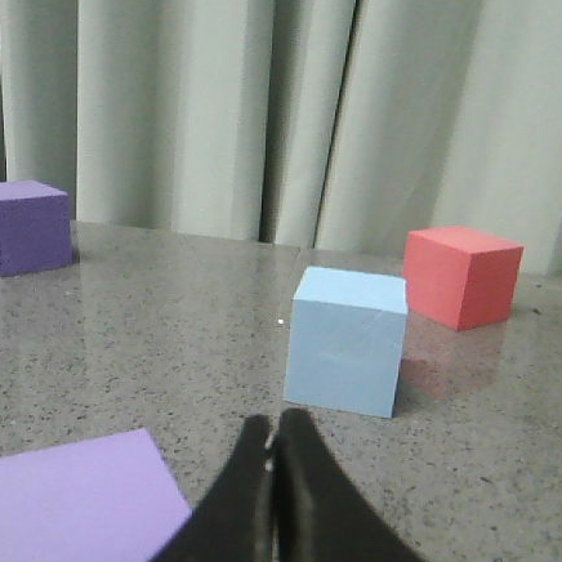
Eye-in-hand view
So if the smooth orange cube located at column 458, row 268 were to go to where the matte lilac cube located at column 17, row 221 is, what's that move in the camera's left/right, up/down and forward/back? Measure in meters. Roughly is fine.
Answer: left 0.33 m; up 0.04 m; forward 0.03 m
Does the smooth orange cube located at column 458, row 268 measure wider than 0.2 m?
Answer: no
